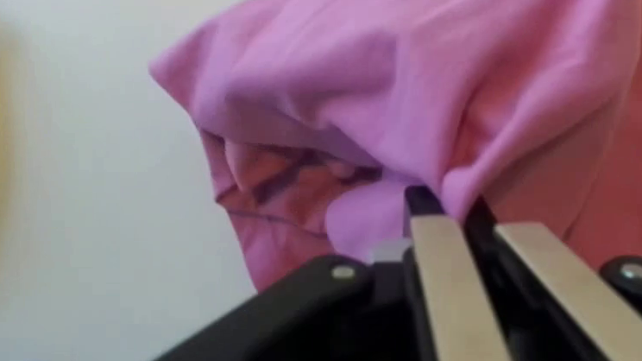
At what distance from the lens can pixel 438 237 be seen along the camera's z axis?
5.29 inches

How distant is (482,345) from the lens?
0.092m

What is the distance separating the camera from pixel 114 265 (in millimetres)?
324

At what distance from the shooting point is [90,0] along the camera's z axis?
303mm

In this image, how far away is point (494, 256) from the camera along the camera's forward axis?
136 mm

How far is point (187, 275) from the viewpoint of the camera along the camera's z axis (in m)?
0.313

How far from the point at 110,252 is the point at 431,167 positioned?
0.727 feet

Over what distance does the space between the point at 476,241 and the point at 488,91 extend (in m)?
0.036

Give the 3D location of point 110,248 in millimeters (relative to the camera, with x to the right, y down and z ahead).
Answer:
(-106, 34, 323)

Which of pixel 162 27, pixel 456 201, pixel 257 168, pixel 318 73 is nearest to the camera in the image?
pixel 456 201

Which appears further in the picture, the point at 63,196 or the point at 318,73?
the point at 63,196

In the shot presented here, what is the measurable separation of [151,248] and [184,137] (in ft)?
0.192

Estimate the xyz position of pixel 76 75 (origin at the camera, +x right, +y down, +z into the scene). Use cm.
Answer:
(-12.1, -5.2, 31.2)

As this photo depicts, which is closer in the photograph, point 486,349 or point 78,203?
point 486,349

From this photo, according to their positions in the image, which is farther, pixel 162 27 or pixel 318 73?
pixel 162 27

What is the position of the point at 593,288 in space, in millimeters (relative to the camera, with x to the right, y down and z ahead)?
(46, 18, 108)

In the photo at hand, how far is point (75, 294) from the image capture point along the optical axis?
13.15 inches

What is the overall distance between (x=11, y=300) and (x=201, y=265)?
0.117m

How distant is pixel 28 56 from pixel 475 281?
28.2 cm

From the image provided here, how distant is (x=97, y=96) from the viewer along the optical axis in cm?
31.1

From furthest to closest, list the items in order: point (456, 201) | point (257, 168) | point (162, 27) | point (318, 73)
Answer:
1. point (162, 27)
2. point (257, 168)
3. point (318, 73)
4. point (456, 201)

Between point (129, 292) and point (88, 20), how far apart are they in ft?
0.447

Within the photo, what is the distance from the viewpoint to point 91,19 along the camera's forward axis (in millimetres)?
304
